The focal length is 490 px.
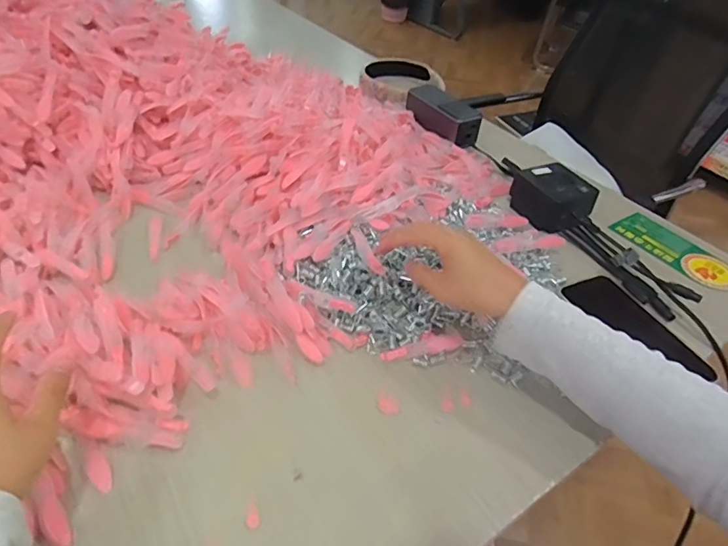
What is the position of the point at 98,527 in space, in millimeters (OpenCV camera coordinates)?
(-171, 164, 312)

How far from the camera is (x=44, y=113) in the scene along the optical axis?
0.561 m

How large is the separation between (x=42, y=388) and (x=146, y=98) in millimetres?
430

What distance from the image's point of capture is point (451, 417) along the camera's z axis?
0.390 meters

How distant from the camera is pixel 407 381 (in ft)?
1.350

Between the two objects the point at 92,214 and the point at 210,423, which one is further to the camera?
the point at 92,214

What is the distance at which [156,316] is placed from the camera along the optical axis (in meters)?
0.423

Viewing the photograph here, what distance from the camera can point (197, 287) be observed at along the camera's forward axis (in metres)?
0.453

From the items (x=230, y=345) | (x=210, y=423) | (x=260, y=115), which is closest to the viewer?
(x=210, y=423)

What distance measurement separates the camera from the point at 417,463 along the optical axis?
36.1 centimetres

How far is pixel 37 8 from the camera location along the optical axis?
1.964 ft

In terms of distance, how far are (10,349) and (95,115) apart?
1.041ft

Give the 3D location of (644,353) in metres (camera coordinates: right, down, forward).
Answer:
(0.199, 0.057, 0.345)

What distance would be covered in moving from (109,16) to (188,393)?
1.731ft

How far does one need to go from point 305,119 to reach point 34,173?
31.8 cm

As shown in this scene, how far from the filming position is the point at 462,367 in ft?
1.408

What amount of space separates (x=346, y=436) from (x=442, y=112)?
1.704ft

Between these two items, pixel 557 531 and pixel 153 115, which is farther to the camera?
pixel 557 531

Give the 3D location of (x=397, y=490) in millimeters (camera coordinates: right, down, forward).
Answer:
(24, 155, 345)

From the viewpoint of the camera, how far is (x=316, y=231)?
0.508 m

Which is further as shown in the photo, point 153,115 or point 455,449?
point 153,115

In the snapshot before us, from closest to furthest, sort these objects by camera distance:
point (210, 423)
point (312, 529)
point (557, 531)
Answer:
point (312, 529) → point (210, 423) → point (557, 531)

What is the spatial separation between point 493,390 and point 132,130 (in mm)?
523
